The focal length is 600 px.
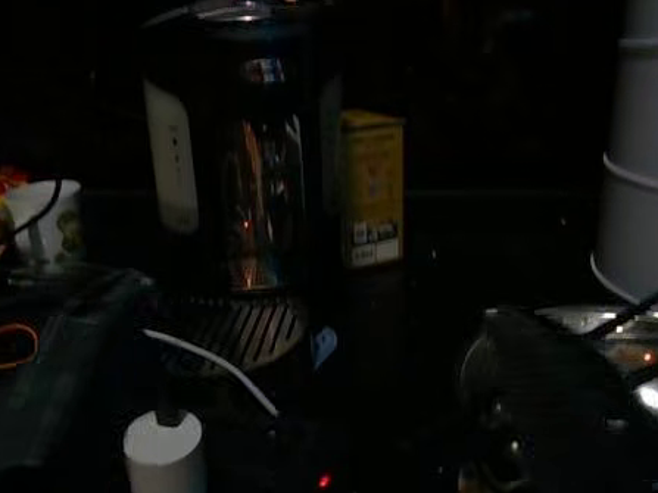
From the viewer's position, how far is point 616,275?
500mm

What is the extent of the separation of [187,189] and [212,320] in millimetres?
98

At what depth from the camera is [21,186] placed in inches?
21.91

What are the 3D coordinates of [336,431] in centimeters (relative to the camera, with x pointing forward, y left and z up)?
(31.2, -0.3, -9.4)

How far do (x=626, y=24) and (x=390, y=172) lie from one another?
215 mm

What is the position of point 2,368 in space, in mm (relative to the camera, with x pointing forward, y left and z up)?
(365, 205, -77)

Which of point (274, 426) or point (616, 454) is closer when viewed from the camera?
point (616, 454)

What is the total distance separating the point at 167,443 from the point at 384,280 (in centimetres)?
34.7

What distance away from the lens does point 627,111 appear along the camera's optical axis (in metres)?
0.463

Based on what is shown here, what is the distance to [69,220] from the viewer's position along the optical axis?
1.807 feet

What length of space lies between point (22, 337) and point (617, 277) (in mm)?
450

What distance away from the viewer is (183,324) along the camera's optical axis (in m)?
0.430

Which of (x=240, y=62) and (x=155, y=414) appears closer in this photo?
(x=155, y=414)

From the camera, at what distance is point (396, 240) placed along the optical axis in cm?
58.0

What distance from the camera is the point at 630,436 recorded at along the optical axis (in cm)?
7.5

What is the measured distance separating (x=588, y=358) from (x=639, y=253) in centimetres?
43.4

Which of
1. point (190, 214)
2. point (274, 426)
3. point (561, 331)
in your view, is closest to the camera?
point (561, 331)

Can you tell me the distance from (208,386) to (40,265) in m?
0.277

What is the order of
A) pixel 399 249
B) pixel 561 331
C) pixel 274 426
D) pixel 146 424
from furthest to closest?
1. pixel 399 249
2. pixel 274 426
3. pixel 146 424
4. pixel 561 331

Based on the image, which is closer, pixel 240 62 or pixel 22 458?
pixel 22 458

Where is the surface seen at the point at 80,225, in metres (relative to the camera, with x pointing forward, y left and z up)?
(0.568, 0.242, 0.021)

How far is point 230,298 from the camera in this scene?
1.489ft

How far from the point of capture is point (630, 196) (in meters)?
0.472
